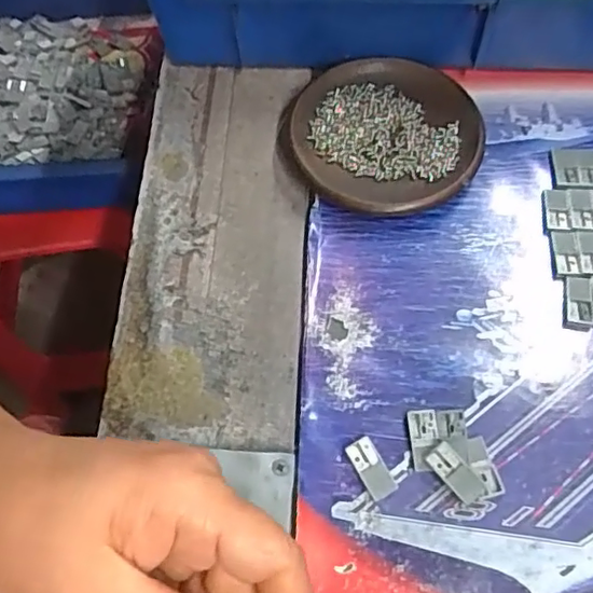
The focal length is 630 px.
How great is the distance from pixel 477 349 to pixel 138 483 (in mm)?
197

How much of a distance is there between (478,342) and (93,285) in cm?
93.0

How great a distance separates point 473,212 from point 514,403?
0.372ft

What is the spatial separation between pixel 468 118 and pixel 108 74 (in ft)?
1.40

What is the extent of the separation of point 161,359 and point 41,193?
11.46 inches

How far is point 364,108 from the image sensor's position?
0.39m

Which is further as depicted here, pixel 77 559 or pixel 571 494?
pixel 571 494

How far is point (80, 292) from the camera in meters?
1.14

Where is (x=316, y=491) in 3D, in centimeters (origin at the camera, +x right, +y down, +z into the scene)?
(0.9, 9.1, 29.2)

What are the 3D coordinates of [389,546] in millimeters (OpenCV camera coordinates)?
(42, 112, 281)

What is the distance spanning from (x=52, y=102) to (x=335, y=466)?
0.49 m

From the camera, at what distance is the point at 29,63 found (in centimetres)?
63.2

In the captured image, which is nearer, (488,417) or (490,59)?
(488,417)

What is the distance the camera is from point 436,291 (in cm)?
33.8

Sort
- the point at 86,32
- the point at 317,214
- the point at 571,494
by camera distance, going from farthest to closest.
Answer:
the point at 86,32, the point at 317,214, the point at 571,494

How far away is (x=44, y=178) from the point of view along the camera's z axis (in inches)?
20.38

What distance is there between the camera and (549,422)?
304mm

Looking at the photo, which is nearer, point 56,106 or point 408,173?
point 408,173

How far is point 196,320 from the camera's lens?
33.8 cm

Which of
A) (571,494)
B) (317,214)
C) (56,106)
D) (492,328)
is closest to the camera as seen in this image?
(571,494)

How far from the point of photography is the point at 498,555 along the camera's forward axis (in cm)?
27.8

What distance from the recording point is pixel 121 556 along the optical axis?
0.611 ft

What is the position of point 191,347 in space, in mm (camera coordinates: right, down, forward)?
(-56, 27, 331)
